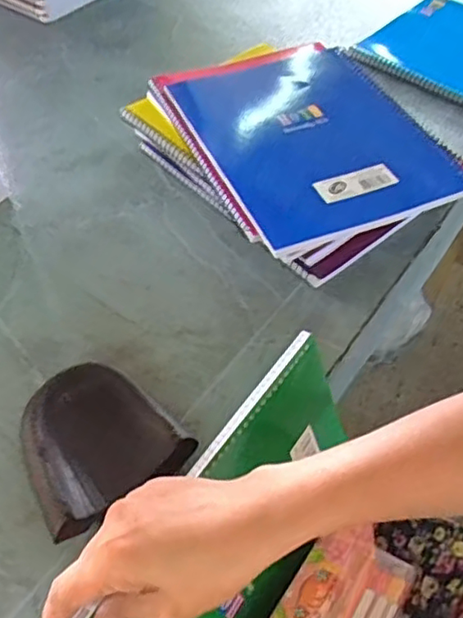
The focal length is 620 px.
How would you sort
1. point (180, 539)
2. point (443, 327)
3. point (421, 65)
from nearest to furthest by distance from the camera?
point (180, 539), point (421, 65), point (443, 327)

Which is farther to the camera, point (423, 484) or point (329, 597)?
point (329, 597)

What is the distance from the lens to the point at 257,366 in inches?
18.05

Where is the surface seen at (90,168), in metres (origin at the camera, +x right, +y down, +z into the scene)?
(-0.138, -0.138, 0.606)

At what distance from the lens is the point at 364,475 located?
315 millimetres

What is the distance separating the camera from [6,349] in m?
0.473

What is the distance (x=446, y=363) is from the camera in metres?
1.466

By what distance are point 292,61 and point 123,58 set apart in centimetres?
23.6

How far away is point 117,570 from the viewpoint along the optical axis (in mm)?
283

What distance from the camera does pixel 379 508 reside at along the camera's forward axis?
0.319m

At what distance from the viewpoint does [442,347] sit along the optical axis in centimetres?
149.4

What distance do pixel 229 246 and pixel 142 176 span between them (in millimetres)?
130

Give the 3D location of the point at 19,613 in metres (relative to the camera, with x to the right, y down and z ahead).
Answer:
(-0.120, 0.172, 0.357)

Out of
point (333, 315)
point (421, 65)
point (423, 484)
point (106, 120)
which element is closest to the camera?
point (423, 484)

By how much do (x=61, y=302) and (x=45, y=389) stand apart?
10.2 centimetres

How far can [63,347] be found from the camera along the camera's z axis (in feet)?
1.555

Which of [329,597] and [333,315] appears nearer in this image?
[329,597]

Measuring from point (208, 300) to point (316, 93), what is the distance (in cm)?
24.2

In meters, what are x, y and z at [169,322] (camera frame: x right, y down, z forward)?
(-0.049, 0.010, 0.485)

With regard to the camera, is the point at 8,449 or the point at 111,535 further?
the point at 8,449

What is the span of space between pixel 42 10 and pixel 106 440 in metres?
0.624

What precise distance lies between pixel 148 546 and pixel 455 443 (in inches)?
6.66

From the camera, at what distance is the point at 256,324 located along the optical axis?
19.15 inches
